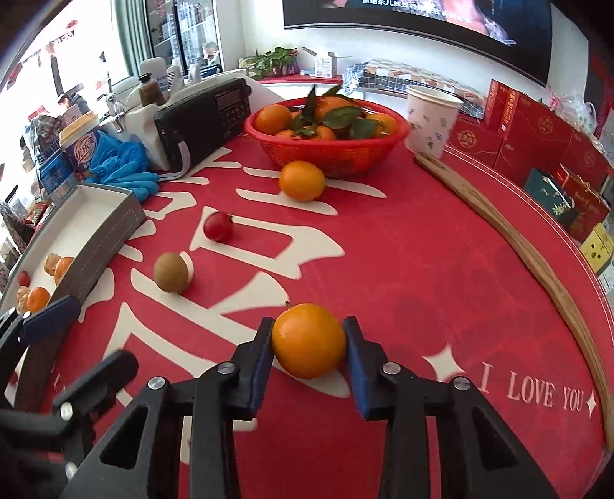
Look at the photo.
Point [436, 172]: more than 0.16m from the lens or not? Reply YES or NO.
YES.
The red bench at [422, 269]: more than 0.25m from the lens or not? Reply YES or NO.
NO.
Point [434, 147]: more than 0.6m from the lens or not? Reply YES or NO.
NO.
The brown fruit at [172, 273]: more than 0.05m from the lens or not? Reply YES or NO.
YES.
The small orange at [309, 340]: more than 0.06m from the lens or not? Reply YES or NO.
YES.
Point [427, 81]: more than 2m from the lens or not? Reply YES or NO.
NO.
